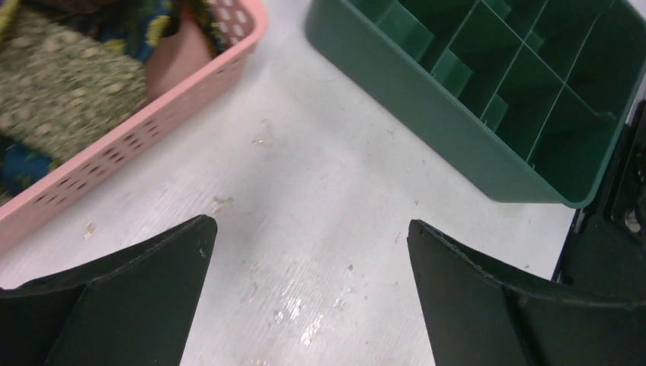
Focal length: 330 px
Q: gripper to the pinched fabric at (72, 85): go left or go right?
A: left
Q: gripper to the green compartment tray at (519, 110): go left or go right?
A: right
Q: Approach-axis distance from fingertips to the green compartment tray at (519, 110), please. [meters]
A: 0.210 meters
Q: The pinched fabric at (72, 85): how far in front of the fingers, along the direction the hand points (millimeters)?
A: 96 millimeters
